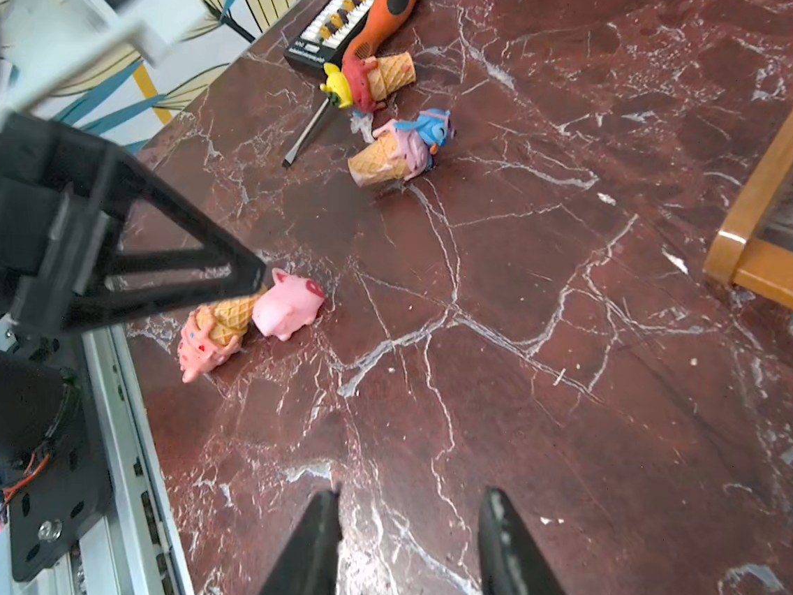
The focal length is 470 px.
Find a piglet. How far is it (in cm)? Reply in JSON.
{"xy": [288, 306], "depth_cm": 29.4}
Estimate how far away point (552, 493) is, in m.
0.211
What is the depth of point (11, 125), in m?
0.150
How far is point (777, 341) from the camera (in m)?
0.204
